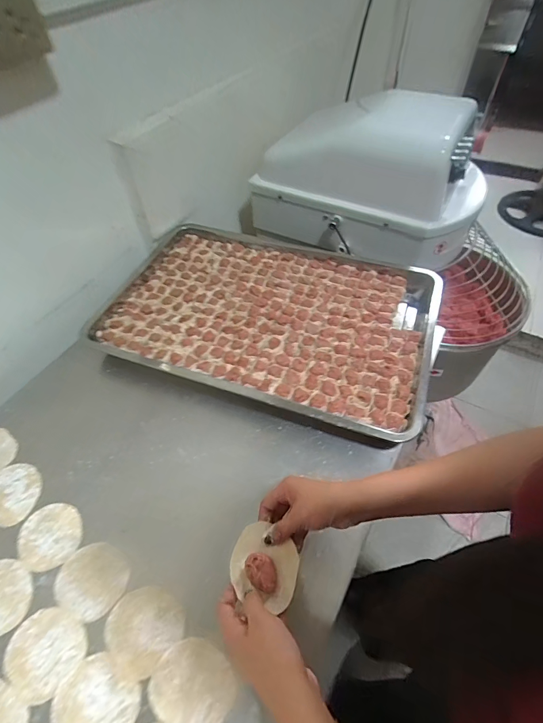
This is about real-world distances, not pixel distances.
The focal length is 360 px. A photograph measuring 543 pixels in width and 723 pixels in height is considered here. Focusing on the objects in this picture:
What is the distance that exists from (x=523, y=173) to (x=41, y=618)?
289.4 cm

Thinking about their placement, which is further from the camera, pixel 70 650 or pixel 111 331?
pixel 111 331

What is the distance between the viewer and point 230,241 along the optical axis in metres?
0.804

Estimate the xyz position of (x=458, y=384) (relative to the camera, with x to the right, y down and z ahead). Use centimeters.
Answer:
(51.4, 6.4, 99.5)

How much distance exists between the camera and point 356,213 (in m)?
0.787

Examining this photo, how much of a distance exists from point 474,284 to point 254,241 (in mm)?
527

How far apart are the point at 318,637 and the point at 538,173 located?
105.75 inches

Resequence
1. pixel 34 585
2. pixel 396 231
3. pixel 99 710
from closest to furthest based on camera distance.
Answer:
1. pixel 99 710
2. pixel 34 585
3. pixel 396 231

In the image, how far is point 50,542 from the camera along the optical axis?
0.468 metres

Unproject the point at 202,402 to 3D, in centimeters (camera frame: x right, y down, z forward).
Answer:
(-11.3, 6.6, 59.2)

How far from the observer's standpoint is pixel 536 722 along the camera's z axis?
0.485ft

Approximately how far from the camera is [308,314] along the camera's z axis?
26.25 inches

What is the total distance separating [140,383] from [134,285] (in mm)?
240

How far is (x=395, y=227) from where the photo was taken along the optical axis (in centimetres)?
76.2

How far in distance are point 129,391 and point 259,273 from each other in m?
0.340

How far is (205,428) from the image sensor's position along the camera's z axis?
562 mm

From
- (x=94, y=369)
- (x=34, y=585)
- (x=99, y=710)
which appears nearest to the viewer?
(x=99, y=710)

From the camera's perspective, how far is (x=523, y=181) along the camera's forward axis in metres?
2.089

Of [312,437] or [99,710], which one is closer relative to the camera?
[99,710]

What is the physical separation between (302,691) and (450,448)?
120.9 centimetres

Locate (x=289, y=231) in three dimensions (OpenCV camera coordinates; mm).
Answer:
(45, -330, 919)

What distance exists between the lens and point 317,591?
1.436 feet

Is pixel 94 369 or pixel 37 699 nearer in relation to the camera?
pixel 37 699
